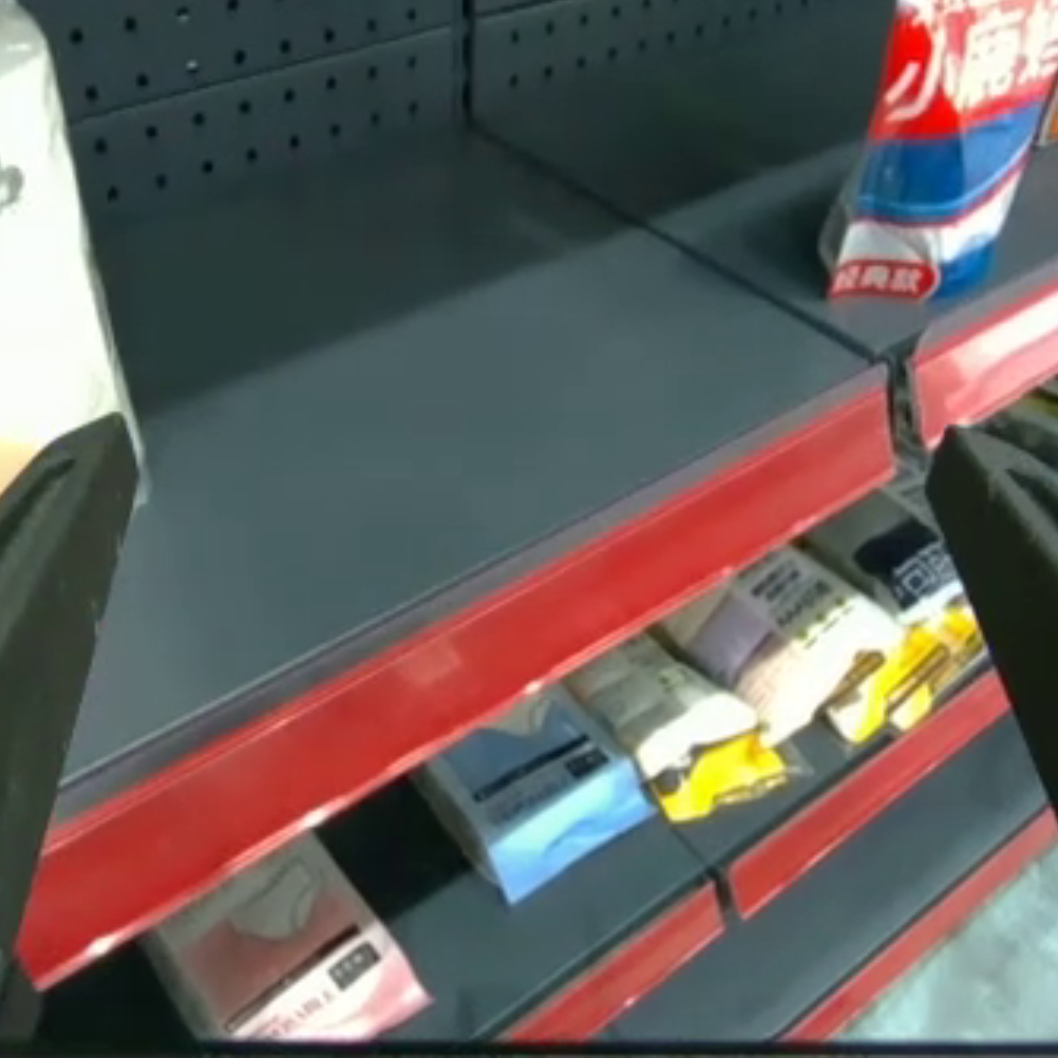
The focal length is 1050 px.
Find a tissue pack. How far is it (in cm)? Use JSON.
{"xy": [536, 793], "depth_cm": 69.3}
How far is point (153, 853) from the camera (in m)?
0.299
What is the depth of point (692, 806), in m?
0.732
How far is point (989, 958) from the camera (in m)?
1.137
